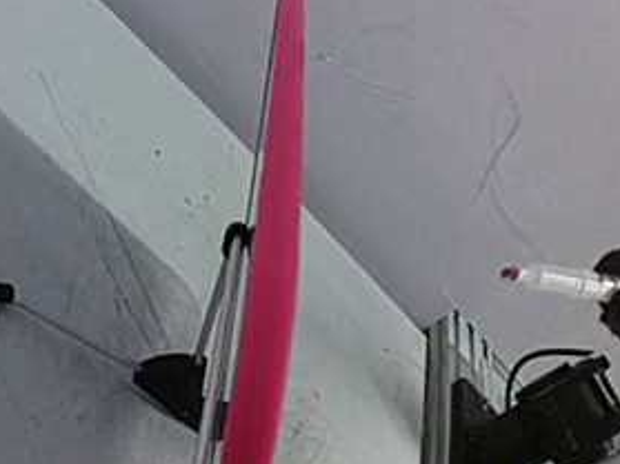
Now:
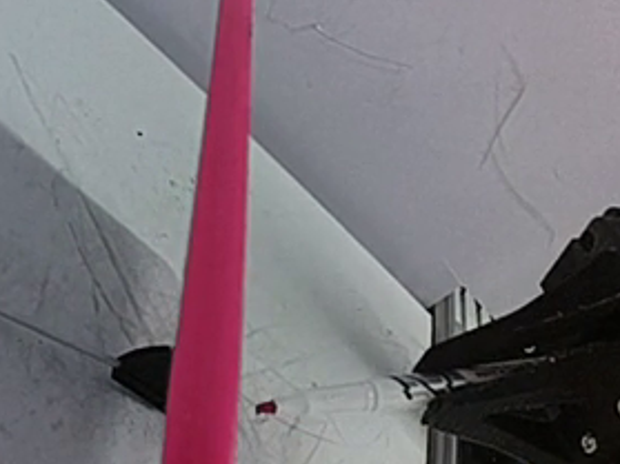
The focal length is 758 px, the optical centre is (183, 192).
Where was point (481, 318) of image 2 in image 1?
[473, 340]
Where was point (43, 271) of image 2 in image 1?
[70, 275]
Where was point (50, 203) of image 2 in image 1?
[75, 212]
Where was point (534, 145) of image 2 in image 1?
[528, 175]
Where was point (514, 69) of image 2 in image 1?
[511, 103]
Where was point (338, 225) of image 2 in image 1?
[340, 247]
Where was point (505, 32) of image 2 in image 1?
[504, 67]
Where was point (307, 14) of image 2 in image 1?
[317, 45]
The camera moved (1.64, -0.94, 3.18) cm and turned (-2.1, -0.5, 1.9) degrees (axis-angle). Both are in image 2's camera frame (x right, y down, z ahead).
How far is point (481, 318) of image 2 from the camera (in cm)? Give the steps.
Match in image 1: (473, 340)
Lens distortion: too large to triangulate
Depth by eye ≈ 73.5 cm
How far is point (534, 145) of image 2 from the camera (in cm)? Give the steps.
Match in image 1: (528, 175)
Lens distortion: too large to triangulate
Depth by eye ≈ 65.6 cm
